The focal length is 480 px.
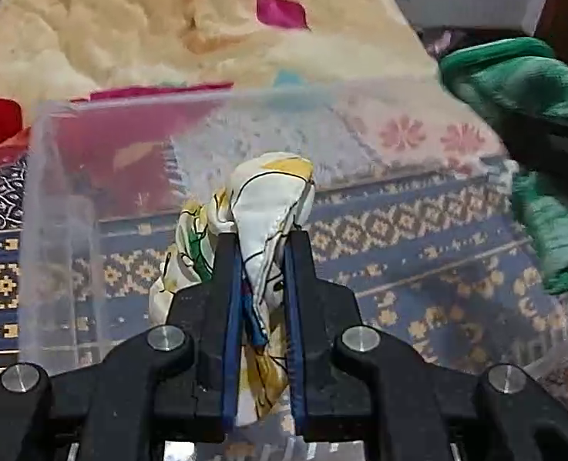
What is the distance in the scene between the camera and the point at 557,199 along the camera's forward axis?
0.13 m

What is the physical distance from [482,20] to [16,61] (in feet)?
6.97

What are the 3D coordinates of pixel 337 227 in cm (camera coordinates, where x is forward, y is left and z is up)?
(25.8, -2.9, 0.1)

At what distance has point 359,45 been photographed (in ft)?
2.18

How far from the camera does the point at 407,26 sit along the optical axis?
0.76m

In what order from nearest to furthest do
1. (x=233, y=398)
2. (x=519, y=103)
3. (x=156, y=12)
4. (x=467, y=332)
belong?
1. (x=233, y=398)
2. (x=519, y=103)
3. (x=467, y=332)
4. (x=156, y=12)

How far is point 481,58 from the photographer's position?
0.15 m

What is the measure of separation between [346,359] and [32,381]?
0.169 ft

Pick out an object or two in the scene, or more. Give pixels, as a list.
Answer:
- clear bin (81, 216)

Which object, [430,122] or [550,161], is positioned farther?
[430,122]

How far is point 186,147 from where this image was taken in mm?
215

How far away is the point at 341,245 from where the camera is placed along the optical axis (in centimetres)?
25.2

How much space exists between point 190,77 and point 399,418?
53.9 cm

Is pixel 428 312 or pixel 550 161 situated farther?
pixel 428 312

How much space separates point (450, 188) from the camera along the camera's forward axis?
28.8cm

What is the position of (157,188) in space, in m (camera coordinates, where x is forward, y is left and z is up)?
(0.231, 0.063, 0.020)

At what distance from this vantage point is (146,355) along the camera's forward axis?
0.252ft

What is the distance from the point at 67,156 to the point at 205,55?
437 millimetres
